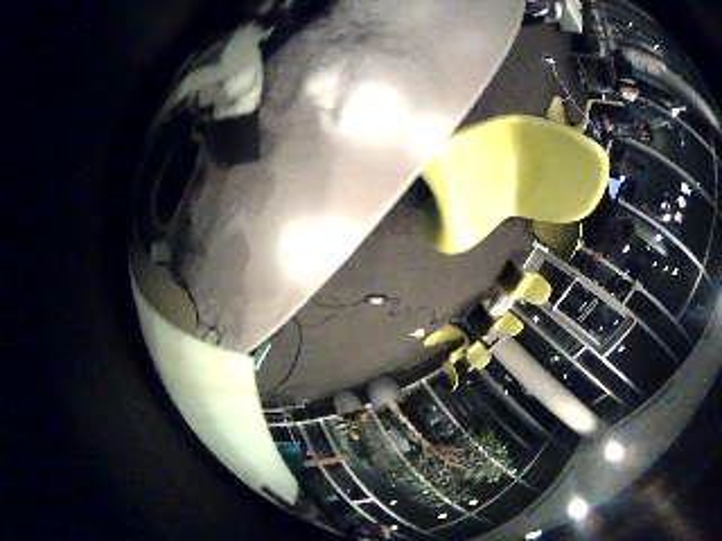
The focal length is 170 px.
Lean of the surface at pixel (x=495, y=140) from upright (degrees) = 86
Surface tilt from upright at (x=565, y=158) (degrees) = 8
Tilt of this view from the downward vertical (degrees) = 43
